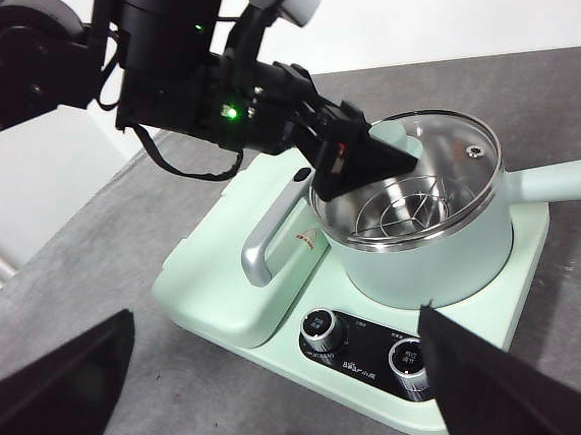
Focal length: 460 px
1. If the image were rotated by two quarter turns, would the lid sit on the right or left?
a. right
b. left
b
2. Is nudging the lid to the right in the camera frame the way to close the gap between it and the gripper?
a. yes
b. no
b
